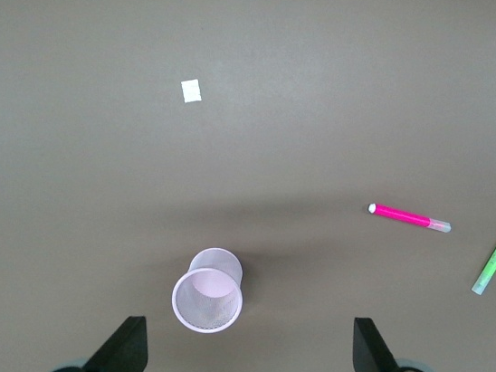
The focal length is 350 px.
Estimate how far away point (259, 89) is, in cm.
50.2
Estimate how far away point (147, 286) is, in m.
0.544
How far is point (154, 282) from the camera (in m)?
0.543
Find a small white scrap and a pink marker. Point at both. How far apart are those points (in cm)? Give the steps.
Small white scrap: at (191, 89), depth ≈ 49.9 cm
Pink marker: at (376, 209), depth ≈ 52.8 cm
Gap across the image ≈ 32.2 cm
Depth gap = 52.8 - 49.9 = 2.9 cm
Straight-line distance = sqrt(gap across the image^2 + depth gap^2) = sqrt(32.2^2 + 2.9^2) = 32.3 cm
